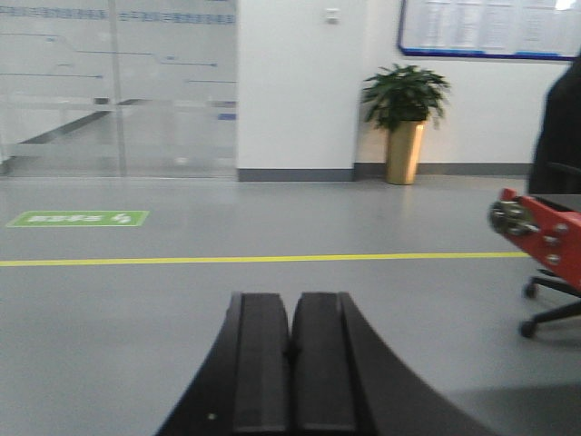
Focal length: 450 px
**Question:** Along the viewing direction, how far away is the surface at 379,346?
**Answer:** 0.107 metres from the camera.

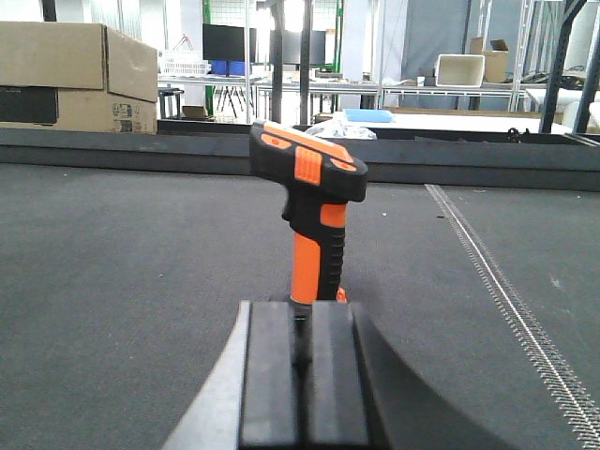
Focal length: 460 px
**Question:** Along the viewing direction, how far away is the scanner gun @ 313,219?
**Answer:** 0.381 metres from the camera.

